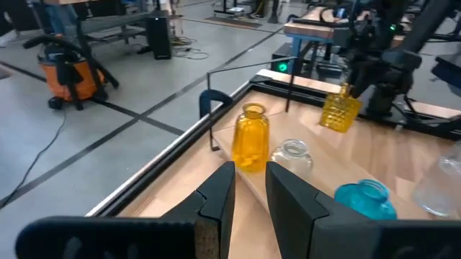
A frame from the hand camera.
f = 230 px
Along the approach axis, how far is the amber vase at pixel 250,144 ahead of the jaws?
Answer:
About 0.255 m.
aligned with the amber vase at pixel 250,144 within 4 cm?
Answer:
Nope.
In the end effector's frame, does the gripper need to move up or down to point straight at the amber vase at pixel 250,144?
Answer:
Down.
